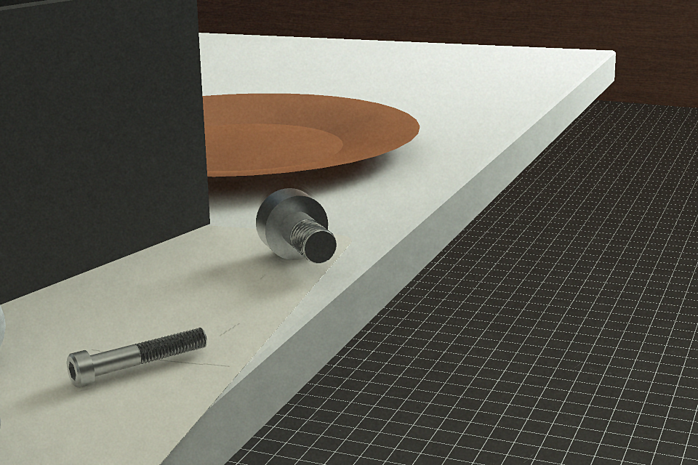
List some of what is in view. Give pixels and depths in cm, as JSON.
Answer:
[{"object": "bolt", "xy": [295, 227], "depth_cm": 51.4}]

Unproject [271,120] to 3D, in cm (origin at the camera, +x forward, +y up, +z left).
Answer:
(79.0, 7.5, 5.2)

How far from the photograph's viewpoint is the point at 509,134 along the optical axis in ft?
2.495

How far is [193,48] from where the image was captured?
0.558 m

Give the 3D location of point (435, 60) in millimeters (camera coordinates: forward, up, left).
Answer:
(1033, 152, -77)

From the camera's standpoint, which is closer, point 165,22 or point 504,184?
point 165,22

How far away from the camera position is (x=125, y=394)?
15.91 inches

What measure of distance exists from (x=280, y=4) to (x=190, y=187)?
384.5cm

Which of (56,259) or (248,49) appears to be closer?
(56,259)

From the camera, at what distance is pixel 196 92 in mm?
565

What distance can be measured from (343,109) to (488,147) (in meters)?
0.112

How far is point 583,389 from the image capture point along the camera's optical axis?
1800 millimetres

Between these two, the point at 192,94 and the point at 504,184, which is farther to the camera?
the point at 504,184

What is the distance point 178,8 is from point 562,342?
1.520m

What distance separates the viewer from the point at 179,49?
550 millimetres

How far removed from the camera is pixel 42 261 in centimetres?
50.3

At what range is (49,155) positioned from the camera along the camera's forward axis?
496 millimetres

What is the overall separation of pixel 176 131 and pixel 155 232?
0.049 m
